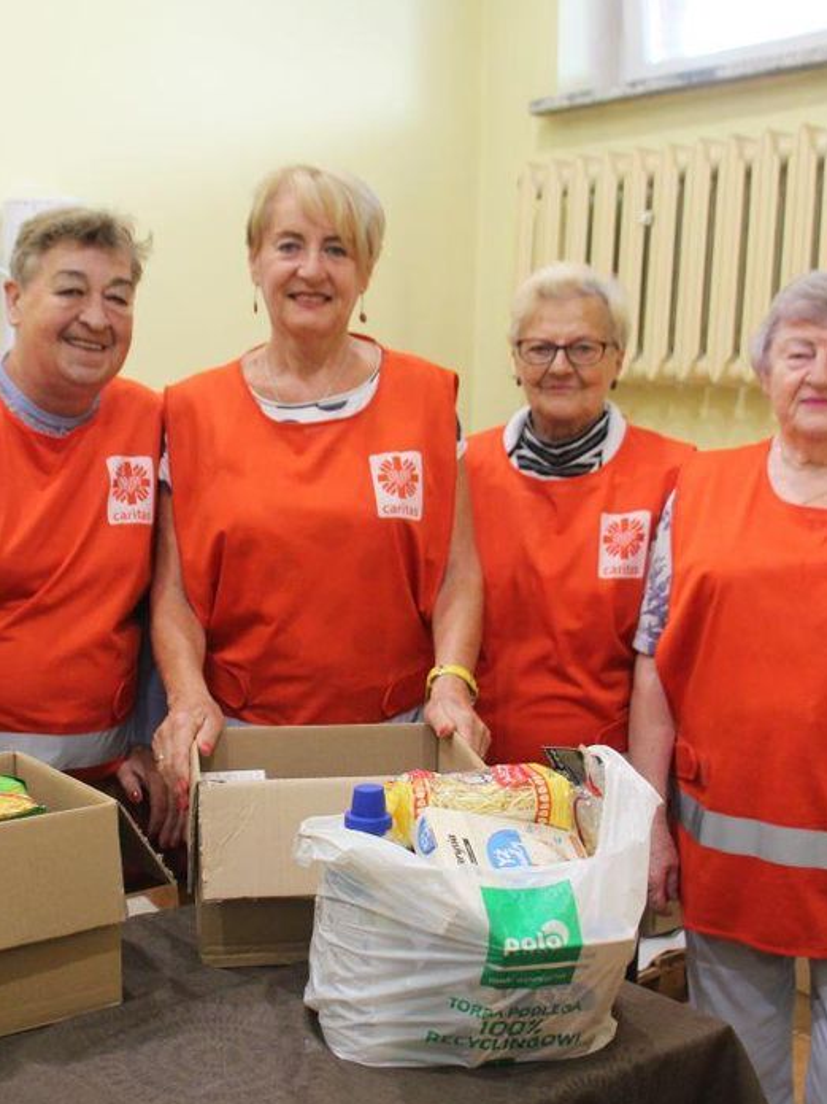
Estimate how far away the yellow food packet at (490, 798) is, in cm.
123.7
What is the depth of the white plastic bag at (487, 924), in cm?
111.6
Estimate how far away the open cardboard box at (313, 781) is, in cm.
131.6
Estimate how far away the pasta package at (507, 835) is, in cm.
115.7
